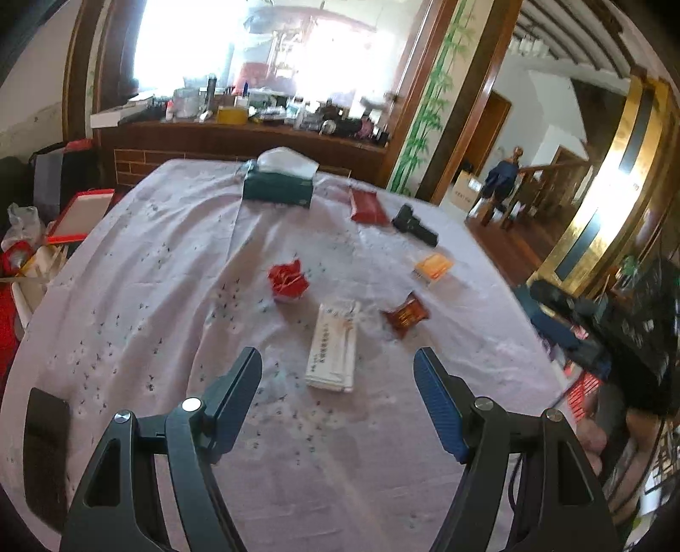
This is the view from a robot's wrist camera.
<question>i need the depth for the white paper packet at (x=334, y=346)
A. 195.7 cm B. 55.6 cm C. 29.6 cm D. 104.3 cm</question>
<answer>C. 29.6 cm</answer>
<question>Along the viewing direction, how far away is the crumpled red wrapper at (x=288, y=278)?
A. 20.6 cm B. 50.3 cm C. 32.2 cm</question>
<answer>C. 32.2 cm</answer>
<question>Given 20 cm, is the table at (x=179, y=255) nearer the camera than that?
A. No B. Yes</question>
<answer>A. No</answer>
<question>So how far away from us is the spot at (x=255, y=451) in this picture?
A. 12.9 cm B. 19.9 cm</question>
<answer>B. 19.9 cm</answer>
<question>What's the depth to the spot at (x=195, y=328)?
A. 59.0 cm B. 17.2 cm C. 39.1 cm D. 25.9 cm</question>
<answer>D. 25.9 cm</answer>
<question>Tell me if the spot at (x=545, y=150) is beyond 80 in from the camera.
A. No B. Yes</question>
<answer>B. Yes</answer>
